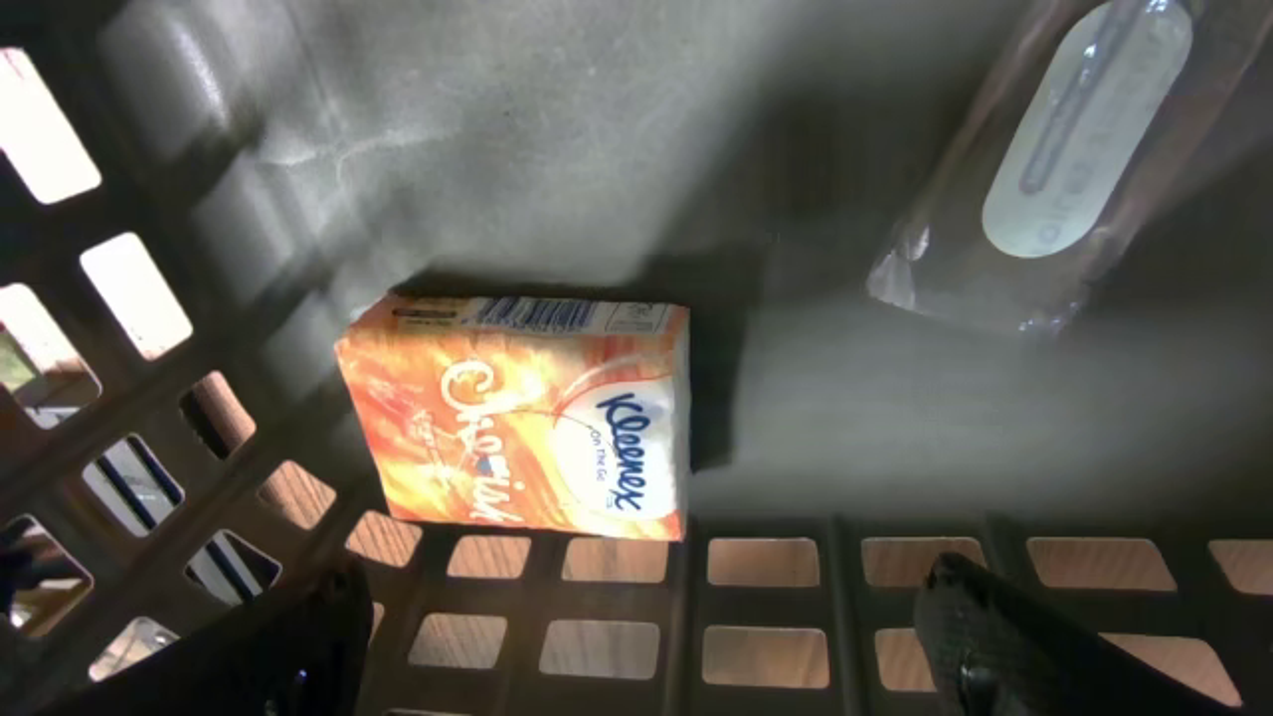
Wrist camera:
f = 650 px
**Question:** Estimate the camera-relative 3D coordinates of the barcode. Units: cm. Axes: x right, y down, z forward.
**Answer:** (-2.6, -1.0, 14.2)

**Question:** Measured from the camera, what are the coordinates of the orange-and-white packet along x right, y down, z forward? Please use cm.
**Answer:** (-2.5, 0.7, 13.3)

